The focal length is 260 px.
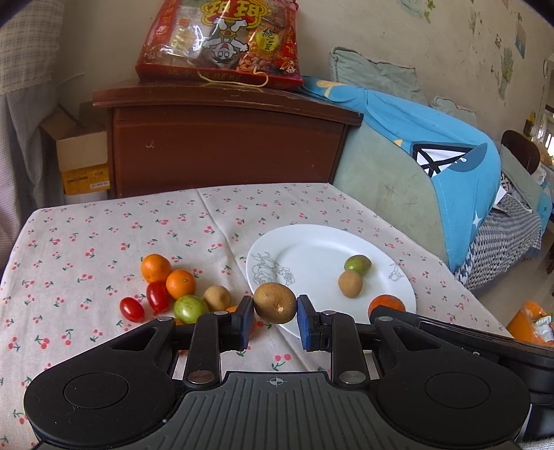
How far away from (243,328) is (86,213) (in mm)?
329

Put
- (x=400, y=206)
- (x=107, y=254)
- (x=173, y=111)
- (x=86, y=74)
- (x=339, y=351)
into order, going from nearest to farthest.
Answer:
1. (x=339, y=351)
2. (x=107, y=254)
3. (x=173, y=111)
4. (x=400, y=206)
5. (x=86, y=74)

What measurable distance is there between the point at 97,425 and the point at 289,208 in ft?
1.295

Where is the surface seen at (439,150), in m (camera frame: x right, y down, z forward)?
(0.253, -0.140, 0.330)

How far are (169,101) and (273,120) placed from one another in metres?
0.182

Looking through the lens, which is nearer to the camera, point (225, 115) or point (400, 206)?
point (225, 115)

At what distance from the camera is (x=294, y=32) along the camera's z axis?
1.607ft

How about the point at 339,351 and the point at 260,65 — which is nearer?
the point at 339,351

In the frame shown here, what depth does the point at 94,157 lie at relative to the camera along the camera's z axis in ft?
1.351

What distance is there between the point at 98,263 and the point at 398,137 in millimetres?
489

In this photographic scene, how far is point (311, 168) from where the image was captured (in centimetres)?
51.8

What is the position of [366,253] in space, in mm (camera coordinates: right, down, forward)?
(123, 19, 343)

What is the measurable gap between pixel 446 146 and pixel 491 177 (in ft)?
0.288

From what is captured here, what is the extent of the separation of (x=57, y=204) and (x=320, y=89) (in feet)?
2.248

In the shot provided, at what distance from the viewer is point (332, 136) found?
49.0 cm

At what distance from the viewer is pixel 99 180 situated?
0.461 metres

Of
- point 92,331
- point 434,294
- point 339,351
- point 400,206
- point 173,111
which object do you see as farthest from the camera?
point 400,206

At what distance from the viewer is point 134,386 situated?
0.051 m

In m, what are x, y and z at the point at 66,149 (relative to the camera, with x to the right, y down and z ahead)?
(-0.430, -0.184, 0.371)

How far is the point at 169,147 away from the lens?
370 millimetres

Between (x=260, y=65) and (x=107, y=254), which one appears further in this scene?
(x=260, y=65)

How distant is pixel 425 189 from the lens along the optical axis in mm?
367

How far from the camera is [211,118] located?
1.218 feet
